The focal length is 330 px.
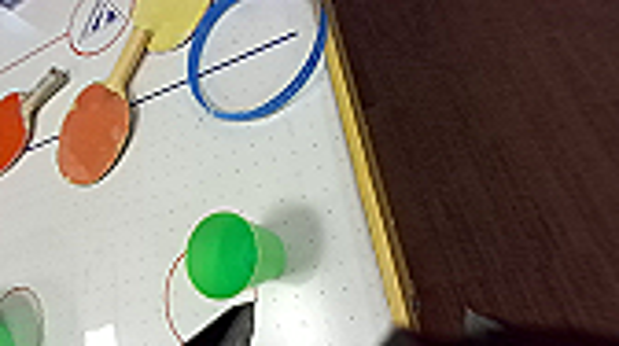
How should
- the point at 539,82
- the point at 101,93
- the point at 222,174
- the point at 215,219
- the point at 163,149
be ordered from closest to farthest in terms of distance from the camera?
the point at 215,219
the point at 222,174
the point at 163,149
the point at 101,93
the point at 539,82

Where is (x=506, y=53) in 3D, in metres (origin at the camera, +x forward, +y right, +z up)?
(1.066, 0.636, 0.385)

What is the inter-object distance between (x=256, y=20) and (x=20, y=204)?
0.49 metres

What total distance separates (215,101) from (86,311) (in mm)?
330

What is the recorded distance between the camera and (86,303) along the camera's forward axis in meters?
0.45

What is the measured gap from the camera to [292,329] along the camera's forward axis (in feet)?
1.08

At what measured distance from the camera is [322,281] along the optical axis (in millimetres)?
331

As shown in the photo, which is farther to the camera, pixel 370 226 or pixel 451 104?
pixel 451 104

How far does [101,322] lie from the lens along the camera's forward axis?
430 mm

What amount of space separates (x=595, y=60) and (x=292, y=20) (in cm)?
102.2

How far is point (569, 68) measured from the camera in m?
0.98

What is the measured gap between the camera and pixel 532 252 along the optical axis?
2.992 feet

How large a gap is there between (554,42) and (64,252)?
4.390 ft

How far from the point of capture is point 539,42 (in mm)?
1034

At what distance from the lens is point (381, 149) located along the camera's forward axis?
1.15 meters

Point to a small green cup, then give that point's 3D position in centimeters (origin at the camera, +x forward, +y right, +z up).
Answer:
(226, 255), at (34.9, -8.6, -8.7)

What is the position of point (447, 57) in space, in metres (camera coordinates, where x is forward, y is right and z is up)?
(1.136, 0.476, 0.398)
